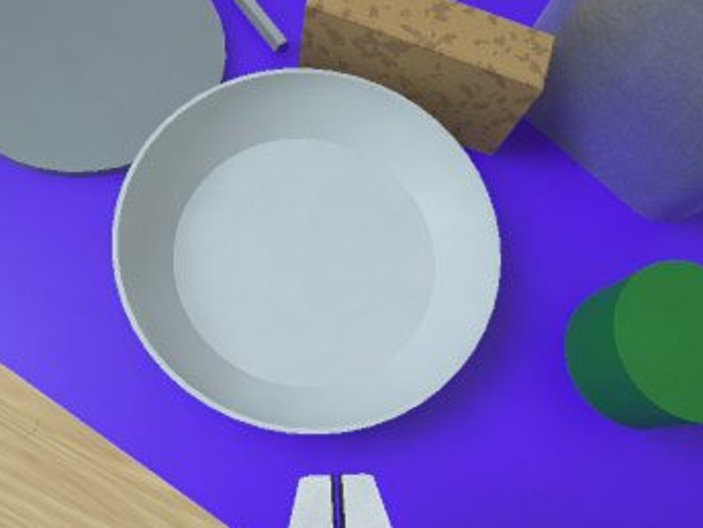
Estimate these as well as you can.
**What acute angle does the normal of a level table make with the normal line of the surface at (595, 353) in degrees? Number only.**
90

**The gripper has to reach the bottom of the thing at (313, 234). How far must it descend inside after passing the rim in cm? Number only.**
1.6

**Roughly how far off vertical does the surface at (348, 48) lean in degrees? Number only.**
0

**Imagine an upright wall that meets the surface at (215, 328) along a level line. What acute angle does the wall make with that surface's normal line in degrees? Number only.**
0

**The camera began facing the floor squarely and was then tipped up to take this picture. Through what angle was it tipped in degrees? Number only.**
21

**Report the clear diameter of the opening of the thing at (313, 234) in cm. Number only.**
10.3

